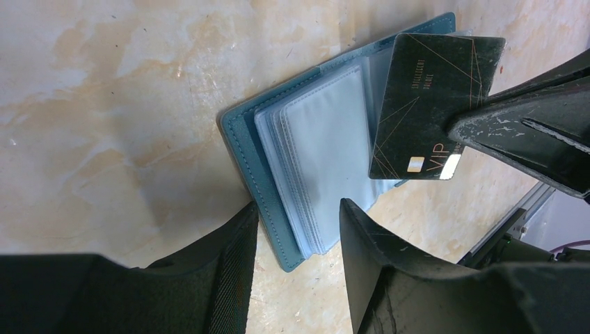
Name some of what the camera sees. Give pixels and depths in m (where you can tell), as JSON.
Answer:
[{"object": "clear sleeves", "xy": [327, 139]}, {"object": "black card", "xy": [435, 104], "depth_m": 0.163}]

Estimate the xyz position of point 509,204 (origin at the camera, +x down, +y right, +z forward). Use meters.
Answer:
(0.057, 0.319, 0.453)

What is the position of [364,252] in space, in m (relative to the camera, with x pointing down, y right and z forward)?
(0.025, 0.019, 0.089)

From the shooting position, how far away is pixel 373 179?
18.8 centimetres

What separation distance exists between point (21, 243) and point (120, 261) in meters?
0.03

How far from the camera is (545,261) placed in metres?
0.39

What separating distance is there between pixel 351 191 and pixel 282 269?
0.06 metres

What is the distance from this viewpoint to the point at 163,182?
0.398ft

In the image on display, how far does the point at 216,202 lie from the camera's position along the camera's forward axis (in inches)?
5.49

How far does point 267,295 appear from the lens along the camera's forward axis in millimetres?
178

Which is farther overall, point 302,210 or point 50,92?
point 302,210

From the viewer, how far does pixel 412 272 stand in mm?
65

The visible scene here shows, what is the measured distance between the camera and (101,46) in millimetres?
97

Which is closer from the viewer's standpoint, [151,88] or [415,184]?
[151,88]

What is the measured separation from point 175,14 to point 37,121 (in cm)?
5.7

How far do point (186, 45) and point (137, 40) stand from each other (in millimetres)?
17

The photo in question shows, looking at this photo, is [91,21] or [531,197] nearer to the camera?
[91,21]

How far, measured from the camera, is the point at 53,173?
0.10 meters
